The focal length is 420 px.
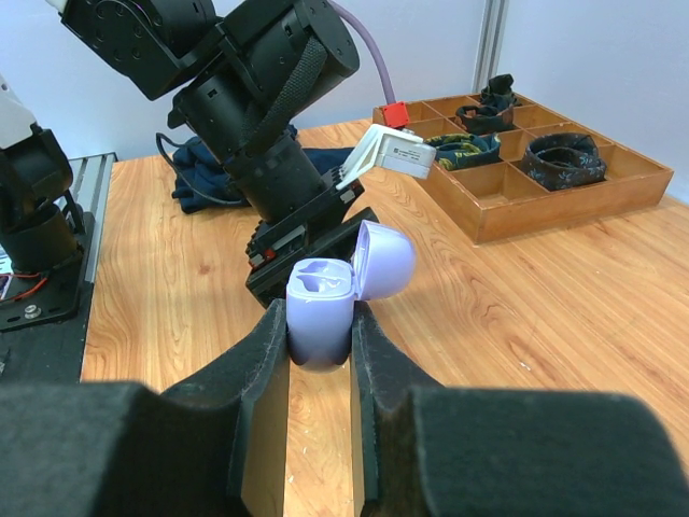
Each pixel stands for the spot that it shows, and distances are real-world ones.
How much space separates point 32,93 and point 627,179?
0.832 m

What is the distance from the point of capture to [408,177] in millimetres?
611

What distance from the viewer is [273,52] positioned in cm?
25.1

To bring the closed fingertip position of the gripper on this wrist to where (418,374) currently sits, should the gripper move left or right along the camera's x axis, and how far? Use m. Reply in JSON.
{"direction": "right", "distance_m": 0.022}

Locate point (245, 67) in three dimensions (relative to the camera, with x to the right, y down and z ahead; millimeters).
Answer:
(-59, -117, 258)

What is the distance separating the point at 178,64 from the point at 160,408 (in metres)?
0.269

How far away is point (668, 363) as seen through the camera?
343mm

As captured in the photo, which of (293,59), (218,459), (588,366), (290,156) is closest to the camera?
(218,459)

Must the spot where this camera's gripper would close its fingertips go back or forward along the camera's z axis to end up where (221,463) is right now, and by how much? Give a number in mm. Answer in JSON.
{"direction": "back", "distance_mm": 100}

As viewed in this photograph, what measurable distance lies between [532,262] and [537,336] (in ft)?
0.353

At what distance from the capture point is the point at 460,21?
2.572ft

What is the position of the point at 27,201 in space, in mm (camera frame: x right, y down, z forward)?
(-288, -49, 381)

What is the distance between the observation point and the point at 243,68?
258 millimetres

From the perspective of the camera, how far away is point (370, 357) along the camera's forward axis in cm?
9.5

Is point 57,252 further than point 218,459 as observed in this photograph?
Yes

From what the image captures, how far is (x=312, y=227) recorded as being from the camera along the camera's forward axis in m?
0.308

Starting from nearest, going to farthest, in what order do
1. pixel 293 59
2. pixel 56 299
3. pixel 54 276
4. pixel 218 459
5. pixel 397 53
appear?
pixel 218 459, pixel 293 59, pixel 56 299, pixel 54 276, pixel 397 53

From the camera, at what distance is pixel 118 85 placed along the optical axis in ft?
2.165

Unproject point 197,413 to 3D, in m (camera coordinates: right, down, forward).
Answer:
(-0.014, 0.016, 0.042)

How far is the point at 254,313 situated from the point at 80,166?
0.480 meters

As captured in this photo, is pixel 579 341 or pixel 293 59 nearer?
pixel 293 59

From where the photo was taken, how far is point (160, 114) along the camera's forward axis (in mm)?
706

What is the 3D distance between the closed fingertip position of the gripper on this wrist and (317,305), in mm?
33

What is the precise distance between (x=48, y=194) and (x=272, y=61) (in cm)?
29.0

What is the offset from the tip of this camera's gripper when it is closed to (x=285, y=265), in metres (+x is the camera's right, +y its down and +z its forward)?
(-0.031, -0.013, 0.131)

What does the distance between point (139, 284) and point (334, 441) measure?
10.78 inches

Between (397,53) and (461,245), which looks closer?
(461,245)
